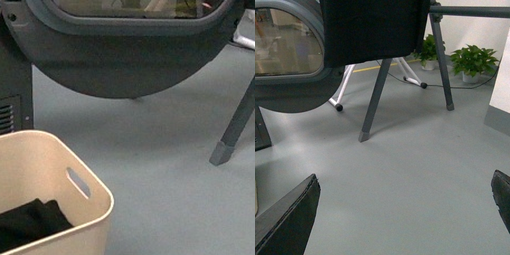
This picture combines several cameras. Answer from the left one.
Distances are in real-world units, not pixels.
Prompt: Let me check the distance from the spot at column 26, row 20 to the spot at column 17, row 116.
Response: Approximately 0.22 meters

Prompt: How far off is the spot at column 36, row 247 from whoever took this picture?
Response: Approximately 0.53 meters

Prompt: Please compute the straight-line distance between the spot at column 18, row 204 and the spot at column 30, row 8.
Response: Approximately 0.36 meters

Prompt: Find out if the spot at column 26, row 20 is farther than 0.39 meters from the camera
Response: Yep

